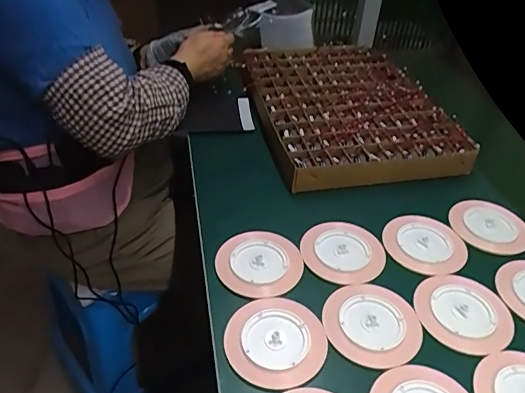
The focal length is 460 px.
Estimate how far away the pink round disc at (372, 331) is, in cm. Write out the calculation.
Endpoints: (322, 325), (421, 325)
Physical span: about 10.4 cm
Span in the image = 421 - 322 = 99 px
Depth = focal length * physical span / span in the image = 460 * 10.4 / 99 = 48.3 cm
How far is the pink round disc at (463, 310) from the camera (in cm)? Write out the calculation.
Endpoints: (414, 291), (512, 340)
Physical span: about 11.9 cm
Span in the image = sqrt((512 - 414)^2 + (340 - 291)^2) = 110 px
Depth = focal length * physical span / span in the image = 460 * 11.9 / 110 = 49.8 cm
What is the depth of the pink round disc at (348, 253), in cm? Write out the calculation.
Endpoints: (300, 253), (385, 253)
Physical span: about 10.4 cm
Span in the image = 385 - 300 = 85 px
Depth = focal length * physical span / span in the image = 460 * 10.4 / 85 = 56.3 cm
